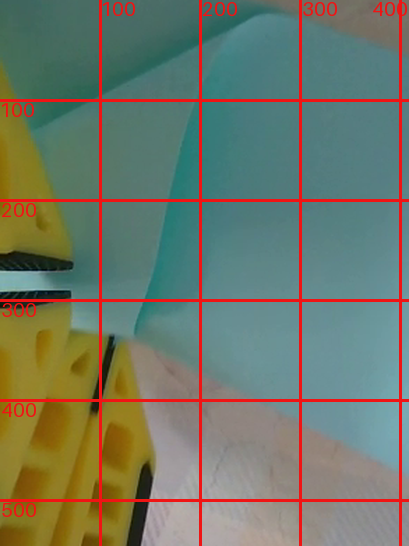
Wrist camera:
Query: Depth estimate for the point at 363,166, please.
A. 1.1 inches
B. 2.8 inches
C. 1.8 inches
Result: B.
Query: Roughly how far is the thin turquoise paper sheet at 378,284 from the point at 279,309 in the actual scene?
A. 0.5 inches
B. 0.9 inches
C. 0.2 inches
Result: B.
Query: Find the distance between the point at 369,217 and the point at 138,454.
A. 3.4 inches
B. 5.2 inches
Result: A.
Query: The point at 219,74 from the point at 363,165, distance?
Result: 0.9 inches
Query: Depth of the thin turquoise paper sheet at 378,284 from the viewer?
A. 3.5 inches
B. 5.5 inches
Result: A.
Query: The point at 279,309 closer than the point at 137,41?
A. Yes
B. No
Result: B.
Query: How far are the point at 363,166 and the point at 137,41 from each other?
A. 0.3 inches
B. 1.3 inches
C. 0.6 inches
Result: B.
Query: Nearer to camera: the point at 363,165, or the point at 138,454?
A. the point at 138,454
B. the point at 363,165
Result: B.
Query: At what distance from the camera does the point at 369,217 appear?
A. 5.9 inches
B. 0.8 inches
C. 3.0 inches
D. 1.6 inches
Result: C.
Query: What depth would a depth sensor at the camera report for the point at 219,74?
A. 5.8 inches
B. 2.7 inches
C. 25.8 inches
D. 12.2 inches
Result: B.
